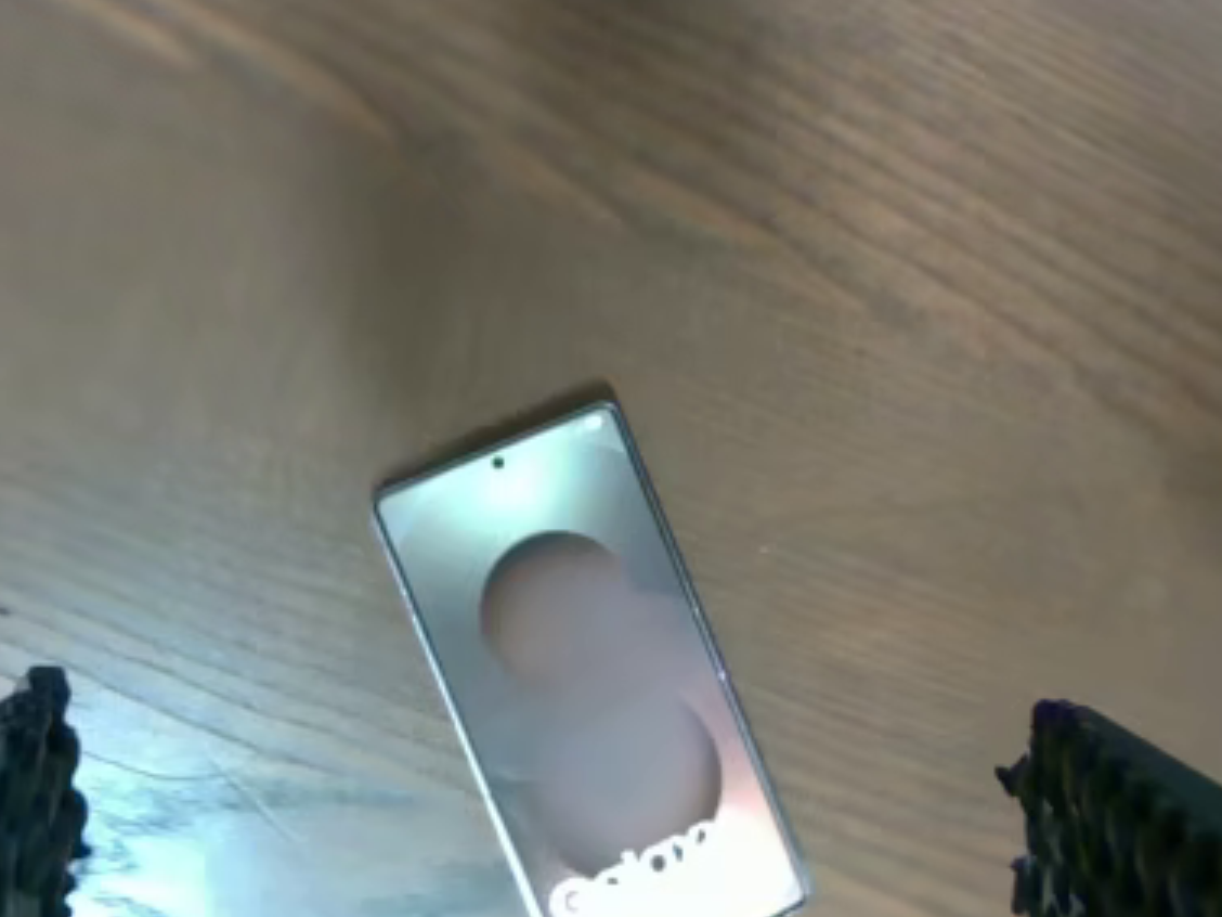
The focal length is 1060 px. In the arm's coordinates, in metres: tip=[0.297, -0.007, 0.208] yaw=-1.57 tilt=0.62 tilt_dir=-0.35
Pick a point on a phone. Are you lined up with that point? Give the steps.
Phone: at (563, 635)
Spot straight below the gripper: (390, 595)
Error right in the image ≈ 0.050 m
Error up in the image ≈ -0.011 m
Image right, in the arm's axes = (cos(yaw), sin(yaw)) = (cos(-1.57), sin(-1.57)) = (0.001, -1.000)
Image up, in the arm's axes = (-sin(yaw), cos(yaw)) = (1.000, 0.001)
Move = error right × image right + error up × image up = 0.050 × (0.001, -1.000) + (-0.011) × (1.000, 0.001) = (-0.011, -0.050) m
Goal = tip + move = (0.297, -0.007) + (-0.011, -0.050) = (0.286, -0.057) m
Length of the move = √((-0.011)² + (-0.050)²) = 0.051 m
Lined up (within 0.02 m)? 0.051 ≥ 0.02, so no
